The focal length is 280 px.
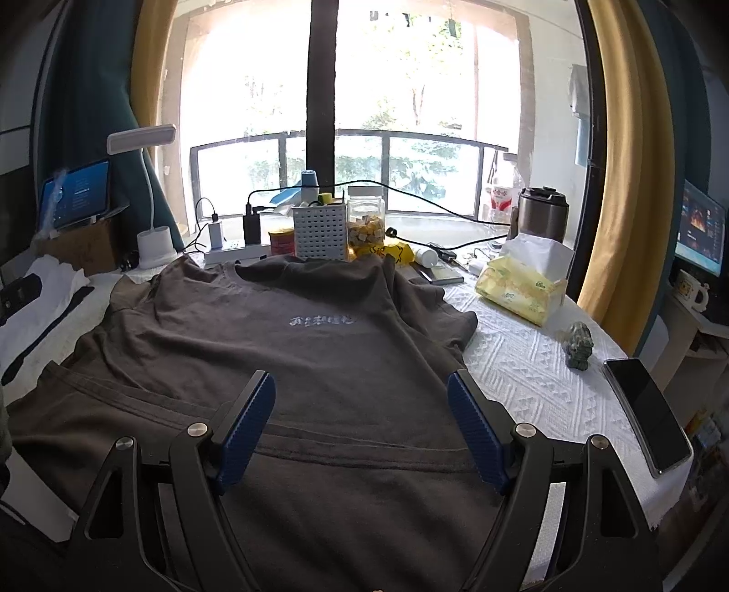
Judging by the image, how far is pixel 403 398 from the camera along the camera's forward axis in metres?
0.23

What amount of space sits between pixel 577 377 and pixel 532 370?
0.06m

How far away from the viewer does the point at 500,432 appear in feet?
0.23

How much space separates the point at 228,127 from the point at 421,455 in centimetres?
222.1

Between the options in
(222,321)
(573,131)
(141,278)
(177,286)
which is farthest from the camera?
(573,131)

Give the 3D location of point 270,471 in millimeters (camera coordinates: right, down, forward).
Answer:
(-62, 118, 158)

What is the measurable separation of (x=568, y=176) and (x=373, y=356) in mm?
2159

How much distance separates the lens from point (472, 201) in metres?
2.04

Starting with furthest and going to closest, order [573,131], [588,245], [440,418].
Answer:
[573,131] > [588,245] > [440,418]

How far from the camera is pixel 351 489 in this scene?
0.15 metres

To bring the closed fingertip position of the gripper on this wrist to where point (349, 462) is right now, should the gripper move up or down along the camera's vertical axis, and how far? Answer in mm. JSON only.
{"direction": "down", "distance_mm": 76}

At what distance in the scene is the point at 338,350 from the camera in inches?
10.93

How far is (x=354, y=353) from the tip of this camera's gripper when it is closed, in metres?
0.14

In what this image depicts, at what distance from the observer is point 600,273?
424mm

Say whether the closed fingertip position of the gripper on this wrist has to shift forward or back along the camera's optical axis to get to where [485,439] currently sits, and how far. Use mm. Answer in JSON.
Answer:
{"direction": "back", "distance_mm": 56}

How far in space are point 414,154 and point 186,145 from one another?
1.72 meters

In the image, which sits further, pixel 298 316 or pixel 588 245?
pixel 588 245

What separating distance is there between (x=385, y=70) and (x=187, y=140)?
1537 millimetres

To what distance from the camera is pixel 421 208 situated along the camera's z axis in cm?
208.0

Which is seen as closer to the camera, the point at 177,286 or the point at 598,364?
the point at 598,364

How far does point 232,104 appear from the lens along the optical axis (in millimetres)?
1521

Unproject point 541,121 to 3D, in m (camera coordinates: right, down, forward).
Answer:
(1.319, -1.297, 1.447)

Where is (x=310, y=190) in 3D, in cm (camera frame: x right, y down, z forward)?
(-9.4, -19.6, 48.0)

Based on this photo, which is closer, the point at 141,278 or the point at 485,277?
the point at 485,277

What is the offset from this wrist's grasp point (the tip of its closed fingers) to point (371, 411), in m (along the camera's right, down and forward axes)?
(0.007, 0.054, 0.084)

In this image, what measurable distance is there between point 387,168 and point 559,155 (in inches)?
52.06

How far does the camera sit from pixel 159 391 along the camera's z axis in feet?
0.70
